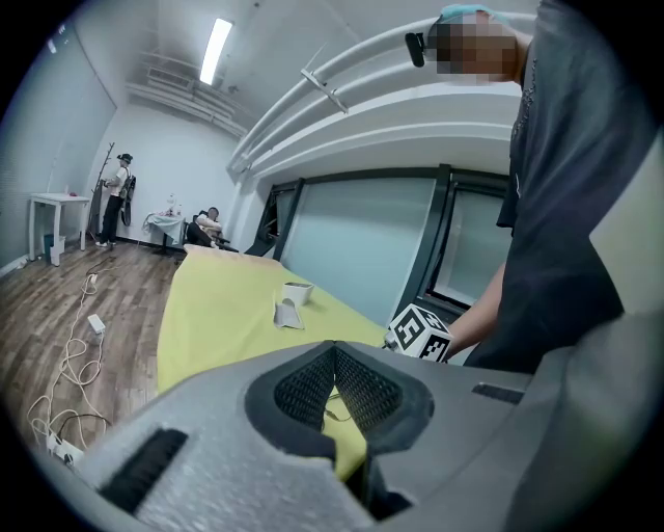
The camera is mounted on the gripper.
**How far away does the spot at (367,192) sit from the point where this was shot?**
4.5 feet

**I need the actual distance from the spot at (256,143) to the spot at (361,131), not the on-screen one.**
5.5 feet

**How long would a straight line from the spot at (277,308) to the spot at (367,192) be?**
4.2 feet

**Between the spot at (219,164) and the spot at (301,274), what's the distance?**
9.5 feet

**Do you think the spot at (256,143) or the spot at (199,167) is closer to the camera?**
The spot at (256,143)

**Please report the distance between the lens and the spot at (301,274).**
5.8 feet

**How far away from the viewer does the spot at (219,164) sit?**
7.8 feet

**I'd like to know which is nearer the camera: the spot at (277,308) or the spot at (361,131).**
The spot at (277,308)

